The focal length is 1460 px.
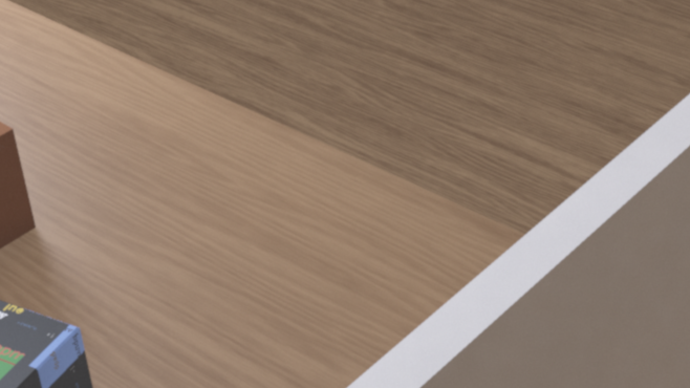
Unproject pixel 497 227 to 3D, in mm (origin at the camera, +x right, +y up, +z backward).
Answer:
(94, -20, -896)

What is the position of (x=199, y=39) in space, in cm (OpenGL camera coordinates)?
(-25.9, 27.6, -261.0)

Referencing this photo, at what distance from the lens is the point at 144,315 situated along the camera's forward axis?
2.781ft

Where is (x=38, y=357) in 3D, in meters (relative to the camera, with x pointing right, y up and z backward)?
(-0.116, -0.062, -0.555)

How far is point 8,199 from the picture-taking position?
895mm

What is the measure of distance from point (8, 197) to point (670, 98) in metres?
1.666

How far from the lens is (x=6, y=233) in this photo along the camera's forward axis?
2.967ft

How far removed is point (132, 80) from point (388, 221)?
254mm

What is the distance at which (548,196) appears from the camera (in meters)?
2.183

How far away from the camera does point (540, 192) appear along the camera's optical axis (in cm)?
219.3

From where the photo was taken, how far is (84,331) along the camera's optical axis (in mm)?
839

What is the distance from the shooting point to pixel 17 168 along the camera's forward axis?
35.06 inches

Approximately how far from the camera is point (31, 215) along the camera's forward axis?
915mm

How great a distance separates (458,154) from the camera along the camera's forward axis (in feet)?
7.490
